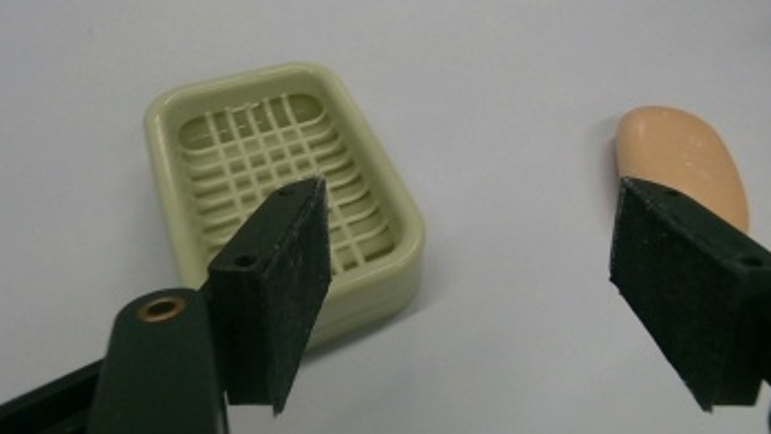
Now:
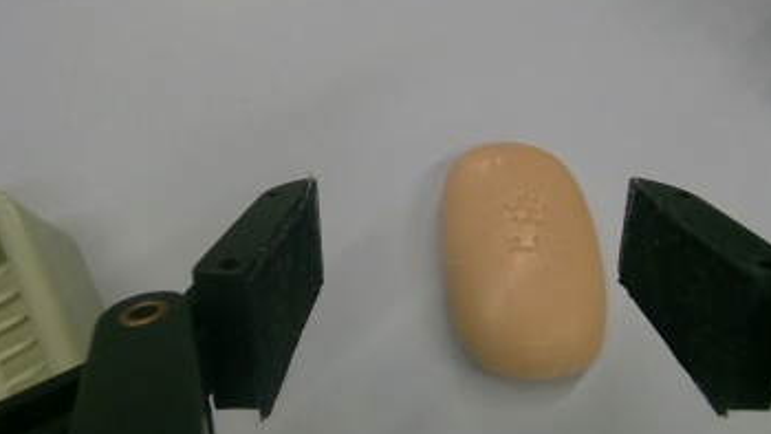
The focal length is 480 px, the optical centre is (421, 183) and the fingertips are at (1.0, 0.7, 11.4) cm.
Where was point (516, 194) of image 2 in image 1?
[675, 147]
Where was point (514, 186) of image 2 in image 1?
[673, 140]
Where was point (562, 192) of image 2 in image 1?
[712, 149]
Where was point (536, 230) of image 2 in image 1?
[693, 177]
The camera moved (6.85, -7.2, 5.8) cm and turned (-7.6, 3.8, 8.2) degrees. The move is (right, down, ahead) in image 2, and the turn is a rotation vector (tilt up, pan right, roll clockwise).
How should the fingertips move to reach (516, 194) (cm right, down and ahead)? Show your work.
In image 1: (675, 147)
Lens distortion: small
With the camera's turn undone = (675, 147) rotated by (7.6, -3.8, -8.2) degrees = (629, 51)
Parallax in y = 51 − 194 = -143 px
Pixels from centre = 51 − 183 = -132 px
Depth = (focal length × move down − pixels from centre × move ahead) / parallax = (480 × (-7.2) − (-132) × 5.8) / (-143) = (-3456 − (-765.6)) / (-143) = -2690.4 / (-143) = 18.8 cm
Right of the camera = (x − centre x) × depth / focal length = (516 − 421) × 18.8 / 480 = 3.7 cm
Down from the camera = (y − centre y) × depth / focal length = (194 − 183) × 18.8 / 480 = 0.4 cm
From the fingertips = (right, down, depth) − fingertips = (3.7, 0.4, 18.8) − (1.0, 0.7, 11.4) = (2.7, -0.3, 7.4) cm
Would the fingertips close on that exact spot? no
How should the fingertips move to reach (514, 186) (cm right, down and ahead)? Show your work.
In image 1: (673, 140)
Lens distortion: small
With the camera's turn undone = (673, 140) rotated by (7.6, -3.8, -8.2) degrees = (626, 44)
Parallax in y = 44 − 186 = -142 px
Pixels from centre = 44 − 183 = -139 px
Depth = (focal length × move down − pixels from centre × move ahead) / parallax = (480 × (-7.2) − (-139) × 5.8) / (-142) = (-3456 − (-806.2)) / (-142) = -2649.8 / (-142) = 18.7 cm
Right of the camera = (x − centre x) × depth / focal length = (514 − 421) × 18.7 / 480 = 3.6 cm
Down from the camera = (y − centre y) × depth / focal length = (186 − 183) × 18.7 / 480 = 0.1 cm
From the fingertips = (right, down, depth) − fingertips = (3.6, 0.1, 18.7) − (1.0, 0.7, 11.4) = (2.6, -0.6, 7.3) cm
Would the fingertips close on that exact spot? no
